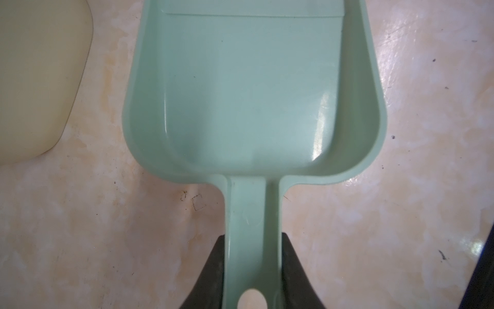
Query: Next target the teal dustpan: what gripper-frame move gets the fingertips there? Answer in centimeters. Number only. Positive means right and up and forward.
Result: (+0.6, +5.6, +5.8)
